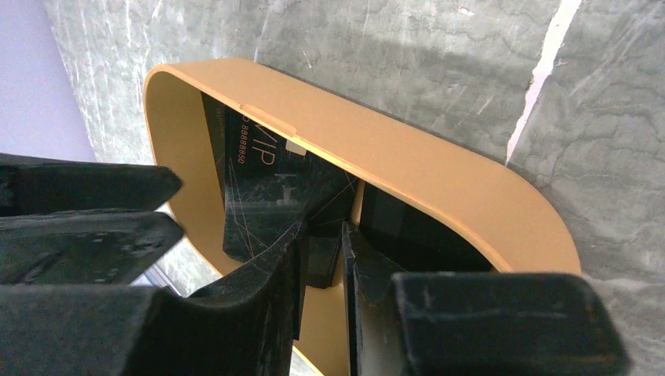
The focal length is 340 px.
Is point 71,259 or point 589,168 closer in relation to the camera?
point 589,168

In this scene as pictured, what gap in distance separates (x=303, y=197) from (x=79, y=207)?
99 millimetres

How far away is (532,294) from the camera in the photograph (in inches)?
1.32

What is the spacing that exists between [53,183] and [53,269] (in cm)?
5.1

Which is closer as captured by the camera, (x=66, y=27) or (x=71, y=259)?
(x=71, y=259)

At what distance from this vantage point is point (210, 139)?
184mm

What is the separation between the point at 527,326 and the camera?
0.104 ft

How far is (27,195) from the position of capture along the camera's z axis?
13.9 centimetres

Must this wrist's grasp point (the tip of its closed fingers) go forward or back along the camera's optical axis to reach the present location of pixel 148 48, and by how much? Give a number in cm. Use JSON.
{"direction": "forward", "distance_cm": 8.9}

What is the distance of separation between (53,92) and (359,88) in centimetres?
48.4

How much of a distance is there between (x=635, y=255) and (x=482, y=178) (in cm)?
4.4

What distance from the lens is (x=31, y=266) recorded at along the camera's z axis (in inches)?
4.16

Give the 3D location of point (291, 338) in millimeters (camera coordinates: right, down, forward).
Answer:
(-16, 50, 111)

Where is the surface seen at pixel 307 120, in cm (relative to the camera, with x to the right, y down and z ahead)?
(-1.0, -2.1, 10.7)

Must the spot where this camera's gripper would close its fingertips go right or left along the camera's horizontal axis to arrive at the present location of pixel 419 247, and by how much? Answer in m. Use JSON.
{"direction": "right", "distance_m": 0.035}

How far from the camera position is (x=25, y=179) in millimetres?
137

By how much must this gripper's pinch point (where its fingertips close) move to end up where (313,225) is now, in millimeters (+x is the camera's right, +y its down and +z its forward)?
(-5, -1, 0)

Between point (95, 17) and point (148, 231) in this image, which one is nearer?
point (148, 231)

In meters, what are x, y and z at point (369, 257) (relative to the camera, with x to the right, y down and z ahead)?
(0.009, 0.021, 0.101)

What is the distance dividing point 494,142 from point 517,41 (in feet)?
0.092

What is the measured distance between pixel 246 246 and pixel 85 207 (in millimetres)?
72

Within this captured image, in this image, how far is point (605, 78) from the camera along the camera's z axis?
8.0 centimetres

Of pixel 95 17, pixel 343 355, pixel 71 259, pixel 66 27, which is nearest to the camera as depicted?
pixel 71 259

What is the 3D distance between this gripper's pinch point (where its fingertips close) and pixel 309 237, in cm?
0.9

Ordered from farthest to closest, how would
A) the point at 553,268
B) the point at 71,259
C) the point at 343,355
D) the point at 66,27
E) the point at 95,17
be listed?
1. the point at 66,27
2. the point at 95,17
3. the point at 343,355
4. the point at 71,259
5. the point at 553,268

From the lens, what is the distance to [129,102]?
0.993 ft

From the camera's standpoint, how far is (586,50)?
80 mm
